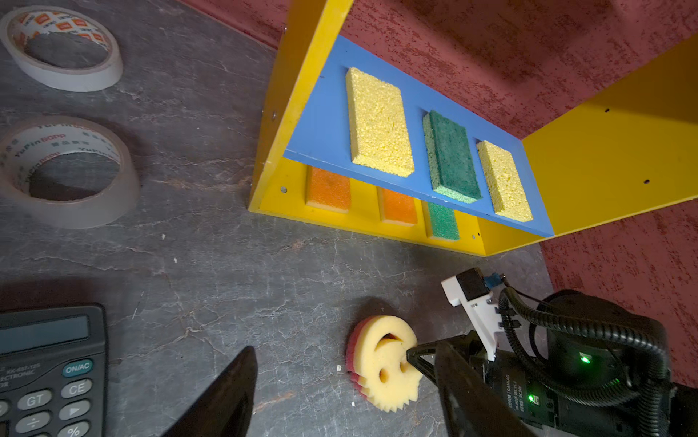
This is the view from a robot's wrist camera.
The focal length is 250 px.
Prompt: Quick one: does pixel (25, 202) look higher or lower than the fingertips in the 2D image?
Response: higher

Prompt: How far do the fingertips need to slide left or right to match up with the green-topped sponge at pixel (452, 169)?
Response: right by 14.0 cm

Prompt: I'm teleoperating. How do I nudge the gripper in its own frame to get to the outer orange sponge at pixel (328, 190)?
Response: left by 2.3 cm; down by 4.5 cm; forward by 28.9 cm

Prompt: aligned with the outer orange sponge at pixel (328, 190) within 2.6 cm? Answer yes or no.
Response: no

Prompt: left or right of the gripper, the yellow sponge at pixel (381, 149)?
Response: right

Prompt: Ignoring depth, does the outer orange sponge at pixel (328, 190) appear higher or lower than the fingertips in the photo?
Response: higher

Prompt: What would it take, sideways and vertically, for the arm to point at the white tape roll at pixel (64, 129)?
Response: left by 27.2 cm; up by 5.2 cm

